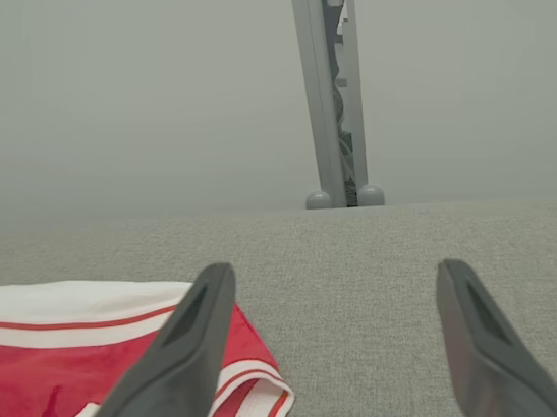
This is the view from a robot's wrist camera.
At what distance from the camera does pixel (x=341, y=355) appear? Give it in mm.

259

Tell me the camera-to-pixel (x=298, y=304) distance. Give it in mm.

305

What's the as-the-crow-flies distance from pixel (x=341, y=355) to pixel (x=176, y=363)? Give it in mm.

195

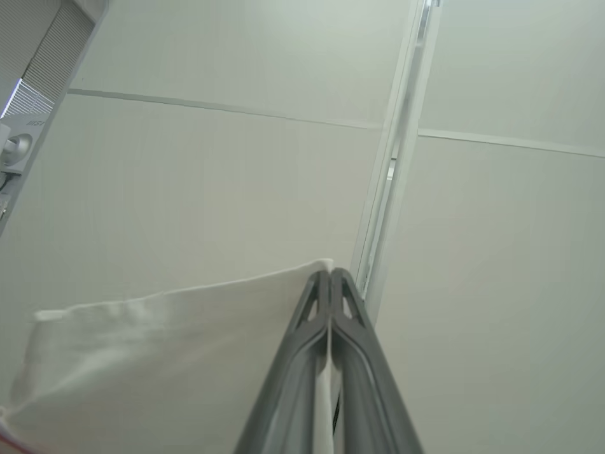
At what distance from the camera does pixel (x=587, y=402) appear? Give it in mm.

477

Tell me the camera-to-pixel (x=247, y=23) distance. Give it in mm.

881

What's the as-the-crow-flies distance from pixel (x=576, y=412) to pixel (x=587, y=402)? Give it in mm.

26

